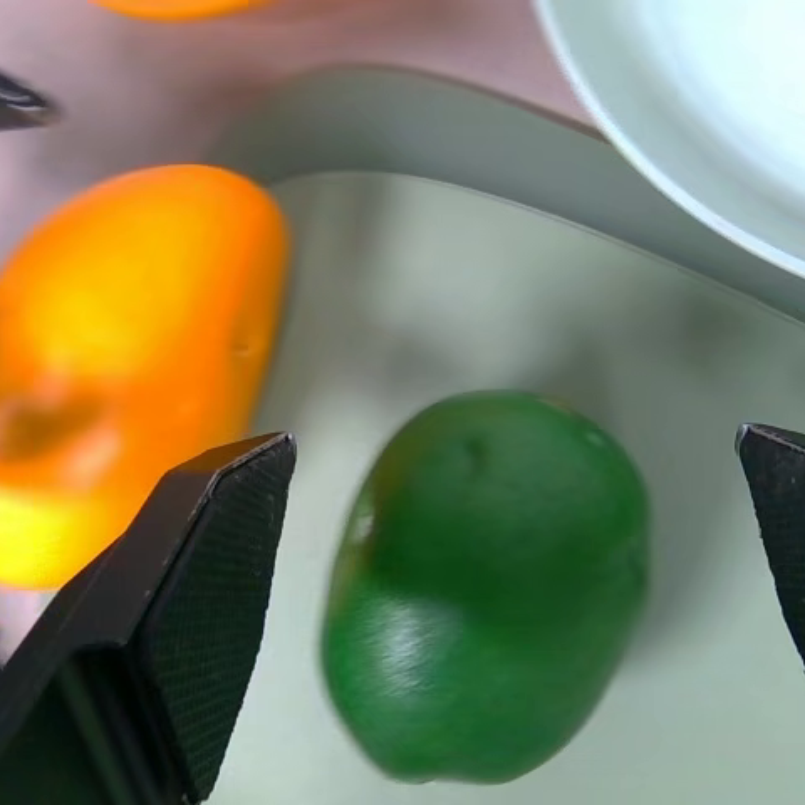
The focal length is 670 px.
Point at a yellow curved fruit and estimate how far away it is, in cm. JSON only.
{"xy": [114, 359], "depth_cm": 12.2}
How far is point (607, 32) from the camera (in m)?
0.127
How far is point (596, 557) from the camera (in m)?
0.099
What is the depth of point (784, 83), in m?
0.123
